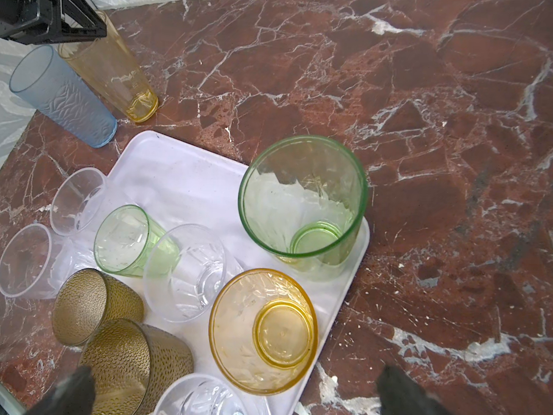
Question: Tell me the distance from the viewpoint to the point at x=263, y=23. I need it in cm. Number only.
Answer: 48.9

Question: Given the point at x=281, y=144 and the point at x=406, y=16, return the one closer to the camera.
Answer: point at x=281, y=144

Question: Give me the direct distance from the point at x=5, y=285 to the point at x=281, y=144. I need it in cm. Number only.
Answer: 34.9

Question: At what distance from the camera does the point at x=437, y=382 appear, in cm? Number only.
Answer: 25.9

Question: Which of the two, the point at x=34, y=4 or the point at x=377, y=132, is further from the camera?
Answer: point at x=377, y=132

